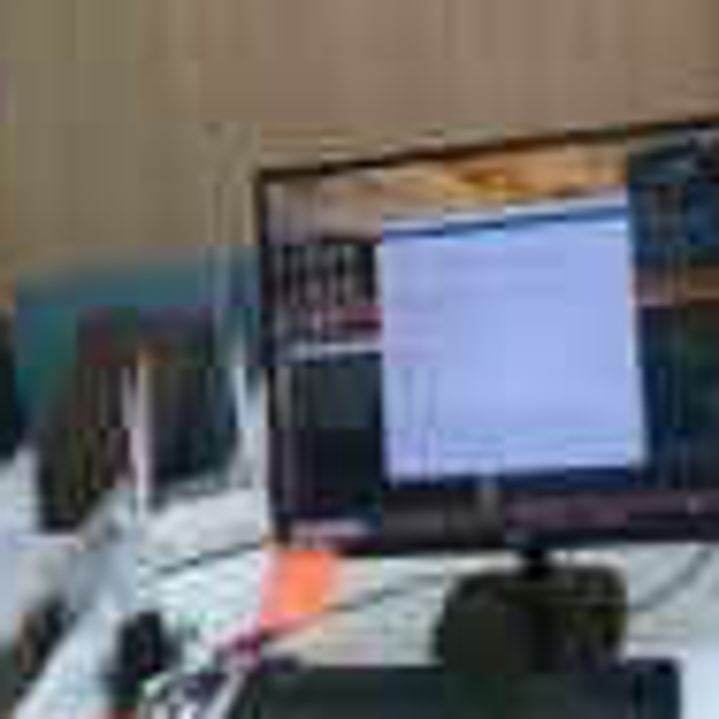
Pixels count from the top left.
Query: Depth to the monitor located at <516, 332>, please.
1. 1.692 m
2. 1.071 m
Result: 2
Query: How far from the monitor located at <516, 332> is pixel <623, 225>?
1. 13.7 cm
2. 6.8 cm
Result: 1
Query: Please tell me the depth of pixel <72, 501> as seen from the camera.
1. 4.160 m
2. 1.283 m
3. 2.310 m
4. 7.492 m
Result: 3
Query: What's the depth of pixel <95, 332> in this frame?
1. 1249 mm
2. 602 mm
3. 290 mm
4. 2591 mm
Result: 4
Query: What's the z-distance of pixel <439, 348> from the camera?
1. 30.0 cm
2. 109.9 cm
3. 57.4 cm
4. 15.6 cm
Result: 2
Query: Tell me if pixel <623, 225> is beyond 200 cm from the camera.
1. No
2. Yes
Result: 1
